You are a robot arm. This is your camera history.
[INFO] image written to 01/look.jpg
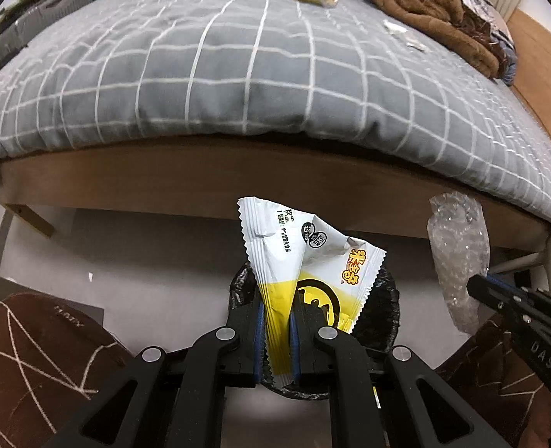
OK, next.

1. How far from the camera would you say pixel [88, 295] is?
50.5 cm
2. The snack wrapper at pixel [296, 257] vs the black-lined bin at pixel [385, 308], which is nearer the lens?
the snack wrapper
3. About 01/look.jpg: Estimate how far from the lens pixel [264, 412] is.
45.7 cm
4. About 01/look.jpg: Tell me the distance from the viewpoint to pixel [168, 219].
63.2 cm
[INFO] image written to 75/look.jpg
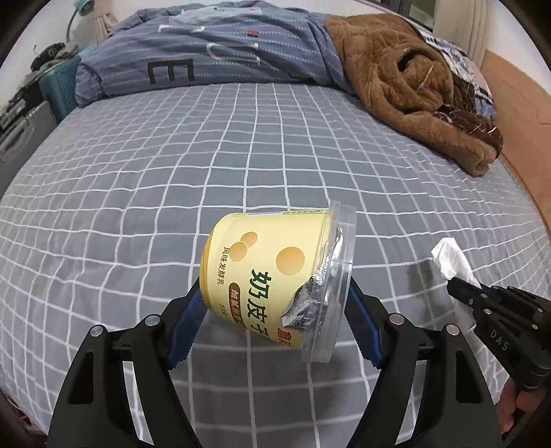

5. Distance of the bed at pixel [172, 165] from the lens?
27.0 cm
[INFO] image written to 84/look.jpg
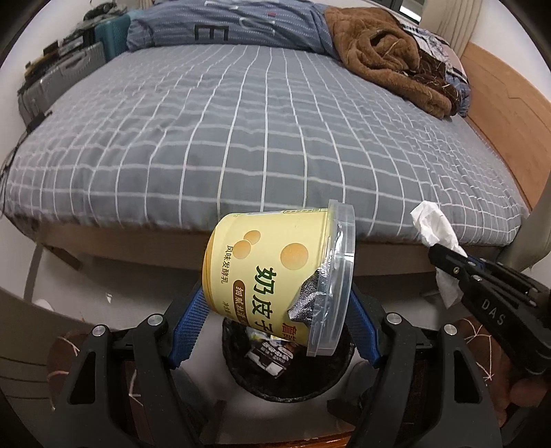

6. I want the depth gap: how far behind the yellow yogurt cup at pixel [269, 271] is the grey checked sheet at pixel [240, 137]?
16.9 cm
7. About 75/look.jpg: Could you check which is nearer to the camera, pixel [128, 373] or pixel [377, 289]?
pixel [128, 373]
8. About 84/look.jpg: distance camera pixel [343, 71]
62.8 cm
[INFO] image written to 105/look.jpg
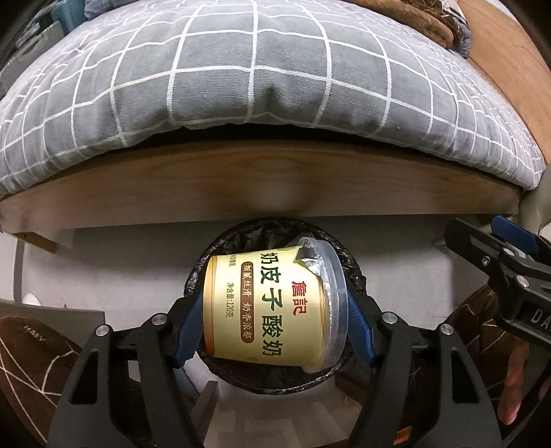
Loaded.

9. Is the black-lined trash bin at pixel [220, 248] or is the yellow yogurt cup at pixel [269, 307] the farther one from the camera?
the black-lined trash bin
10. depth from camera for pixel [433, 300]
58.3 cm
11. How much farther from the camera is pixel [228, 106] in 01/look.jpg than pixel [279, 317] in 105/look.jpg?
7.9 cm
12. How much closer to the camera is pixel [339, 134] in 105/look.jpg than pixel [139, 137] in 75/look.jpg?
14.2 cm
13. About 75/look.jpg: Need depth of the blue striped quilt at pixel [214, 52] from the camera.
43.8 cm
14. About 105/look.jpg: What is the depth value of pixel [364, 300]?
8.9 cm
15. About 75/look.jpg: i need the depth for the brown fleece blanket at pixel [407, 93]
40.2 cm
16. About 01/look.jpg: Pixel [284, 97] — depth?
16.6 cm
